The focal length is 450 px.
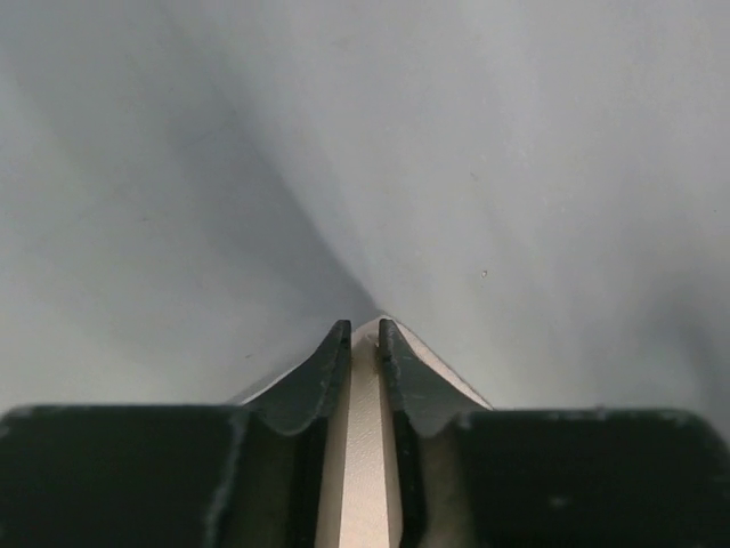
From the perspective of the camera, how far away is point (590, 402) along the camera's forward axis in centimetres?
18.4

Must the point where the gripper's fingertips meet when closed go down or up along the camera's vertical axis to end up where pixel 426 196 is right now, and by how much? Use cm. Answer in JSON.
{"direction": "up", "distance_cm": 4.4}

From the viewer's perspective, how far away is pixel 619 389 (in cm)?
18.2

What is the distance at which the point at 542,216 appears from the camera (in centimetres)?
14.8

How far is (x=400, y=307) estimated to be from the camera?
16.1 centimetres

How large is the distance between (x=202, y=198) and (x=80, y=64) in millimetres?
48

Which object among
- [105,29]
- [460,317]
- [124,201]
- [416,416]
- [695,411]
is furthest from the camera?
[695,411]

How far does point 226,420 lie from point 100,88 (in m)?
0.13

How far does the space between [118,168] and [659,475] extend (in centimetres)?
15.0

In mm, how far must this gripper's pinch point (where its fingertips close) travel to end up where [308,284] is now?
25

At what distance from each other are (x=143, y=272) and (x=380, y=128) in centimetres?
9.2

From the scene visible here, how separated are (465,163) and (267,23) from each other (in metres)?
0.07

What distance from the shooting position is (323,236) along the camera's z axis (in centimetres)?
14.8

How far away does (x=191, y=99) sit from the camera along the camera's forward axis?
0.13 metres

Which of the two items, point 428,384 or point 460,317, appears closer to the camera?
point 428,384

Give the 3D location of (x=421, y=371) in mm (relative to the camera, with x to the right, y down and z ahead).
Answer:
(12, 21, 100)

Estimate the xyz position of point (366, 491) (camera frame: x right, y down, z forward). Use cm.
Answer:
(-0.1, 9.5, 19.6)

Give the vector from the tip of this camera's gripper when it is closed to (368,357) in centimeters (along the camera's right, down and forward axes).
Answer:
(0.2, 1.2, 1.7)

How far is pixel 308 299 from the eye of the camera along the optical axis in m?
0.16

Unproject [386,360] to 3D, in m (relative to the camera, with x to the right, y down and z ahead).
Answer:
(0.004, 0.021, 0.112)

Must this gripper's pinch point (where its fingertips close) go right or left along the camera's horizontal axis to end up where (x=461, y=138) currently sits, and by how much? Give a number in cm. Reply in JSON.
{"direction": "right", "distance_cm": 3.0}

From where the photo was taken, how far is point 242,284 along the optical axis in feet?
0.51

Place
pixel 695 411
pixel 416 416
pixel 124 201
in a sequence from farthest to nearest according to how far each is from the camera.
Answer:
pixel 695 411 → pixel 124 201 → pixel 416 416

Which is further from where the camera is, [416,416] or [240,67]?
[240,67]

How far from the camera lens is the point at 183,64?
0.12 m

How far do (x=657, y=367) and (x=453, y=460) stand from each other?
0.17 m

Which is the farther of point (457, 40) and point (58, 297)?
point (58, 297)
